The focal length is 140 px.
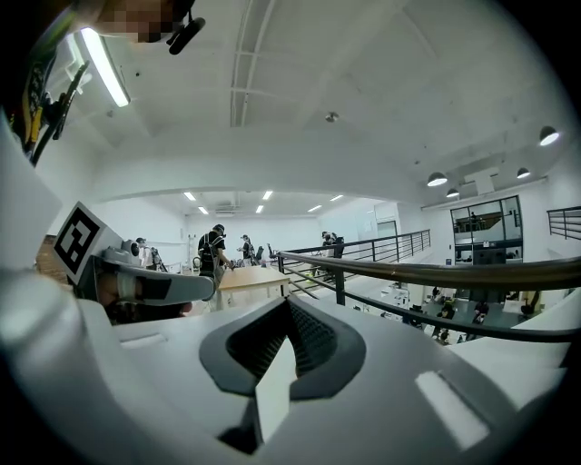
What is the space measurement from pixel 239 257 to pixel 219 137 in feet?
16.371

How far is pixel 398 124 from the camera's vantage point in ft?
7.019

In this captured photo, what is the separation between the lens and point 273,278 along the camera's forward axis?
1591mm

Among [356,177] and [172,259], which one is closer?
[356,177]

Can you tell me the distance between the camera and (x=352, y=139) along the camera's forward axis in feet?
9.590

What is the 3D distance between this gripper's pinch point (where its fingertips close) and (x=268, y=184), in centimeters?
247.5

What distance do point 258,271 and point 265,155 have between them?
2.061m

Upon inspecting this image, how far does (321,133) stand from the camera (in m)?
2.762

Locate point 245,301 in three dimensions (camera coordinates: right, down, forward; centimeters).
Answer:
(-92.1, 150.9, 260.1)

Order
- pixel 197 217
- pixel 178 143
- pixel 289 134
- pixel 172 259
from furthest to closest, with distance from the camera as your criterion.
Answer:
pixel 197 217 > pixel 172 259 > pixel 289 134 > pixel 178 143

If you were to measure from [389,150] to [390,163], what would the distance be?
69.1 centimetres

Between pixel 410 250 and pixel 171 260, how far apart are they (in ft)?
31.416

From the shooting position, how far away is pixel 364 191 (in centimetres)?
325.9

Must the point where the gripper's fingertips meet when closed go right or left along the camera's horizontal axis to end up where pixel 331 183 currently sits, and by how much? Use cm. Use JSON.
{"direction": "right", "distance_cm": 94.6}

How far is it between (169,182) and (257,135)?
178.7 centimetres

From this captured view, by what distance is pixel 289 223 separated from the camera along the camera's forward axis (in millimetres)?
6534

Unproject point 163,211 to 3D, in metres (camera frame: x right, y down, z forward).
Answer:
(-4.806, -0.719, 4.126)

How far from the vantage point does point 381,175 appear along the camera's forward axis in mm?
3487

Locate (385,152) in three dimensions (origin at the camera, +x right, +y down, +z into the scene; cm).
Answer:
(276.3, -224.7, 316.2)

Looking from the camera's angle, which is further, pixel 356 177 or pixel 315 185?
pixel 356 177

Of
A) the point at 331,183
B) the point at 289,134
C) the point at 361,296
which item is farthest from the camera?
the point at 331,183

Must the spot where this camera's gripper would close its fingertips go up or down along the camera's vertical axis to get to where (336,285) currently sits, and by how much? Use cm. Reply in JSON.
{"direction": "down", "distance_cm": 35.7}

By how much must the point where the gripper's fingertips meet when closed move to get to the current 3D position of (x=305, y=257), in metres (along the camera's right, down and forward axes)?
(0.170, 0.229, 1.272)

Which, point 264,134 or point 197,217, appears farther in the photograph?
point 197,217

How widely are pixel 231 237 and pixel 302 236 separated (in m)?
3.383

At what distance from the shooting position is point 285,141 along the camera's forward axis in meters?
2.495

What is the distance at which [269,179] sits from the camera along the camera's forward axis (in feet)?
7.864
